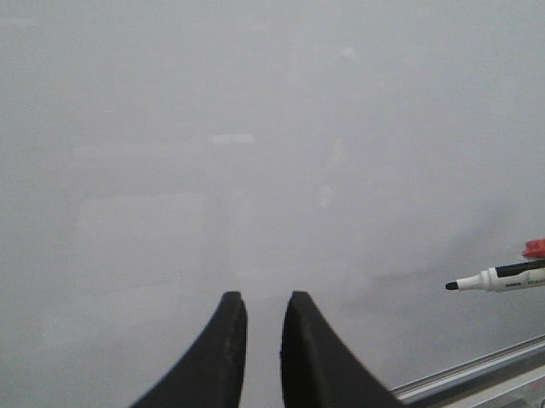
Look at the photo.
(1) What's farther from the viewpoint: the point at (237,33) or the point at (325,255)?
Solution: The point at (325,255)
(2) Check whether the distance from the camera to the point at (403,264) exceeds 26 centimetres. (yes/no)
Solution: Yes
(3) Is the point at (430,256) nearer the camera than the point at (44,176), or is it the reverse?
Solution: The point at (44,176)
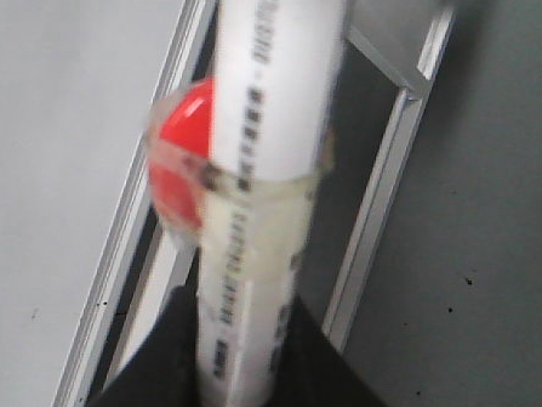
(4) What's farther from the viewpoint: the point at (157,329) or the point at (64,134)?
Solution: The point at (64,134)
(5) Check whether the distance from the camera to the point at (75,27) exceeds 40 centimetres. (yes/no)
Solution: No
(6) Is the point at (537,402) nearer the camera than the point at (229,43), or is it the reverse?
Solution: The point at (229,43)
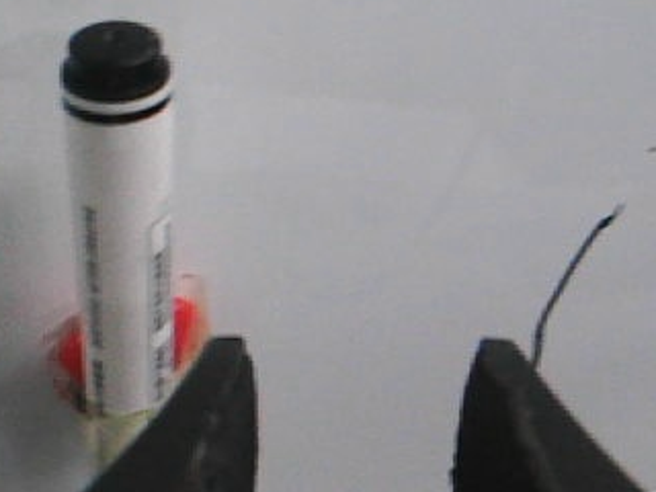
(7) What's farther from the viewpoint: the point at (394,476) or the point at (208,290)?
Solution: The point at (394,476)
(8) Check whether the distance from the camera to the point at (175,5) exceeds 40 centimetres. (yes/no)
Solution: No
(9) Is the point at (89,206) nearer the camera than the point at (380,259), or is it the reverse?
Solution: The point at (89,206)
